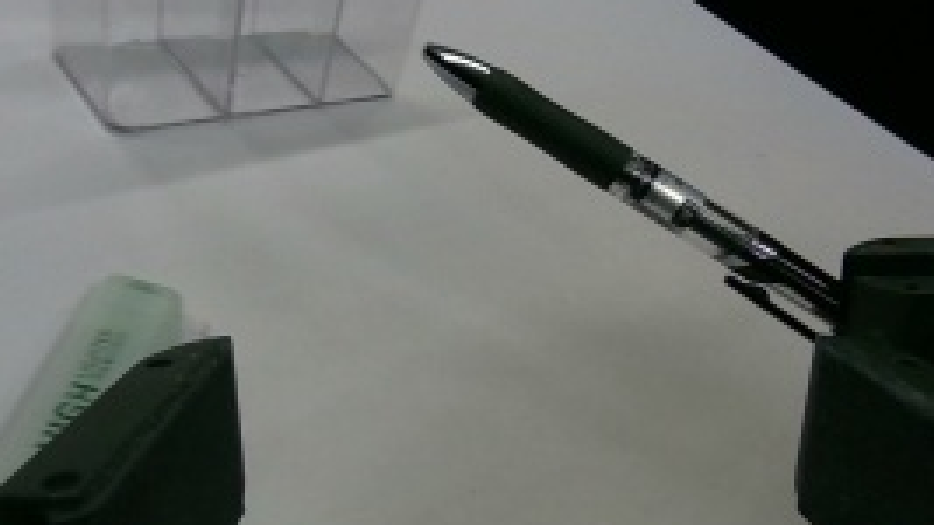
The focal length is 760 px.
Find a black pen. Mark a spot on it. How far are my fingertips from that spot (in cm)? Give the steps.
Where the fingertips would meet: at (525, 376), depth ~ 11.4 cm
Black pen: at (767, 267), depth ~ 18.3 cm
Forward = object depth - fingertip depth = 18.3 - 11.4 = 6.9 cm
Right of the fingertips ~ 6.4 cm
Down from the fingertips ~ -2.2 cm
Total distance = sqrt(forward**2 + right**2 + down**2) = sqrt(6.9**2 + 6.4**2 + (-2.2)**2) = 9.7 cm
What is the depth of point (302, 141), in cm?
29.5
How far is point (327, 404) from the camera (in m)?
0.21
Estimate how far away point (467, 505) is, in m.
0.20
